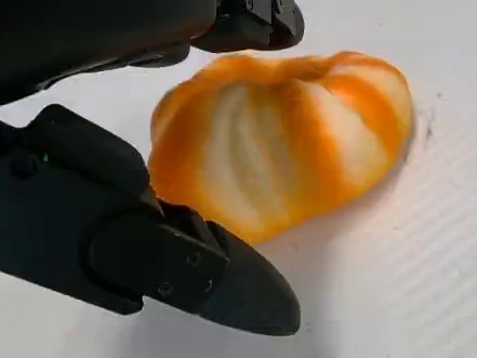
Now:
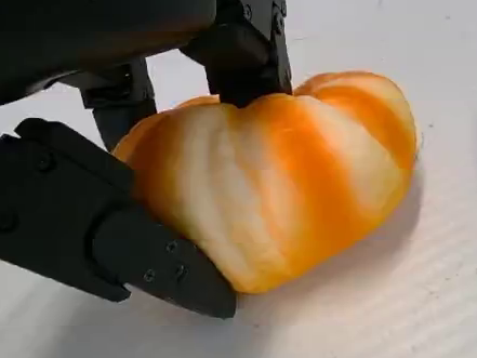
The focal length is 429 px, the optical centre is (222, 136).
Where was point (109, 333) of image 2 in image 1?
[168, 337]
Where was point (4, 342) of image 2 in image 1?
[74, 354]
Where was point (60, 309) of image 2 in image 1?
[117, 318]
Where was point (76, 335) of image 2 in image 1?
[138, 342]
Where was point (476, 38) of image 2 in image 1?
out of view
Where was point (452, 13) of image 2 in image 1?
out of view
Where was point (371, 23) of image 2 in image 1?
out of view
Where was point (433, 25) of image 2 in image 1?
out of view
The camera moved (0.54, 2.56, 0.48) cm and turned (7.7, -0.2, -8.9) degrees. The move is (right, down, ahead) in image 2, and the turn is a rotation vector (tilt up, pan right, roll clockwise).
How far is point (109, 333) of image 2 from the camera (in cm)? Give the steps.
Same point in image 1: (168, 337)
Lens distortion: small
Corrected for the turn = (168, 337) rotated by (-7.7, 0.2, 8.9) degrees = (128, 400)
Disparity in y = 400 - 333 = 67 px
Pixels from centre = 400 - 136 = 264 px
Depth = (focal length * move down - pixels from centre * move ahead) / disparity = (429 * 2.56 - 264 * 0.48) / 67 = (1098.24 - 126.72) / 67 = 971.52 / 67 = 14.5 cm
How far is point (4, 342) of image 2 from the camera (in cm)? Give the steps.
Same point in image 1: (74, 354)
Lens distortion: small
Corrected for the turn = (74, 354) rotated by (-7.7, 0.2, 8.9) degrees = (25, 403)
Disparity in y = 403 - 342 = 61 px
Pixels from centre = 403 - 136 = 267 px
Depth = (focal length * move down - pixels from centre * move ahead) / disparity = (429 * 2.56 - 267 * 0.48) / 61 = (1098.24 - 128.16) / 61 = 970.08 / 61 = 15.9 cm
